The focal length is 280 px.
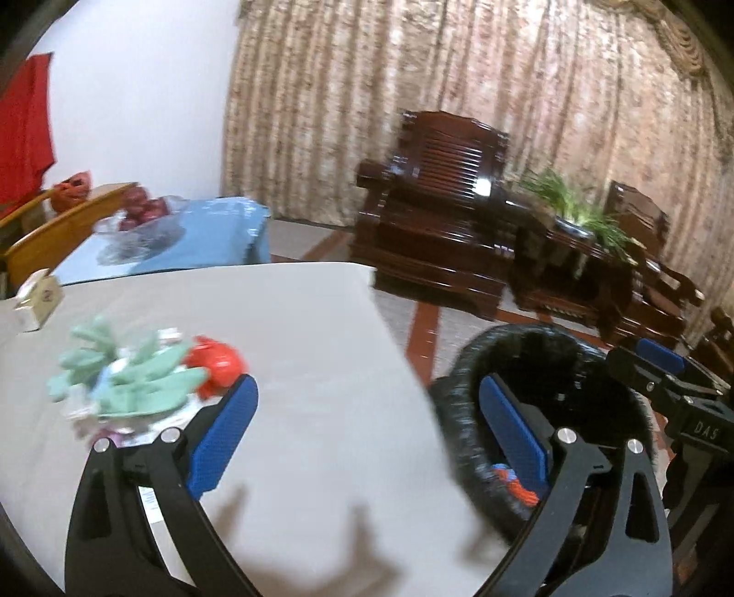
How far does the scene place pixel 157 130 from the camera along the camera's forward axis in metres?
1.24

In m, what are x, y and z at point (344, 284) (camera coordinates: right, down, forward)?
(-0.043, -0.028, 0.479)

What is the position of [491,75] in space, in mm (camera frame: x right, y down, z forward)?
(835, -1555, 1336)

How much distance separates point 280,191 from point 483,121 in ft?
5.46

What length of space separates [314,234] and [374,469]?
195.6cm

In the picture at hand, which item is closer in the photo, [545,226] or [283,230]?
[545,226]

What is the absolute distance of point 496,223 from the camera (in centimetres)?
123.5

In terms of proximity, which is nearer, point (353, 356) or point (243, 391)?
point (243, 391)

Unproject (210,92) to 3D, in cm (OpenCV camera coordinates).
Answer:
(-130.0, -170.4, 154.9)

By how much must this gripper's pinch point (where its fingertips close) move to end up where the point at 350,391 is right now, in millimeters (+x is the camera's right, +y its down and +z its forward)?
(-21, 63, 166)

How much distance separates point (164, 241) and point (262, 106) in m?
1.96

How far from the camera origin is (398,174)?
5.412 ft

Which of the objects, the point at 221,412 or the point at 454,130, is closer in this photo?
the point at 221,412

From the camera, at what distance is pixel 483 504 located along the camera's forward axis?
0.602 feet

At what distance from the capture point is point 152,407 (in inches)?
7.07

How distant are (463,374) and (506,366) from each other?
13.1cm

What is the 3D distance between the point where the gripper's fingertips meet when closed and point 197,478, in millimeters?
90

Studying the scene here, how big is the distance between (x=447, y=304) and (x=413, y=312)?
0.22 meters

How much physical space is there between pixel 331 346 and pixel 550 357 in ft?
1.11

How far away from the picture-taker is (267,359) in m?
0.32

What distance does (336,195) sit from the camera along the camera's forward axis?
2.10m

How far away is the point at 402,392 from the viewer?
0.997 ft

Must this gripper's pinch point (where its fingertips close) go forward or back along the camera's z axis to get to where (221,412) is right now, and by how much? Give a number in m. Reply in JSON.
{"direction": "back", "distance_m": 0.051}

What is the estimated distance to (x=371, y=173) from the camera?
1.19 meters

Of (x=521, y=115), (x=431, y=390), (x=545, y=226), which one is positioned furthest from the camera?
(x=521, y=115)

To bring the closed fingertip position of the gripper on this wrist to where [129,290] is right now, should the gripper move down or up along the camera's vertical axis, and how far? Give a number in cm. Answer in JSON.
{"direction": "up", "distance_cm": 5.4}

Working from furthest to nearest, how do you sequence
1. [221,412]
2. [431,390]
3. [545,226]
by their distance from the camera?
[545,226]
[431,390]
[221,412]
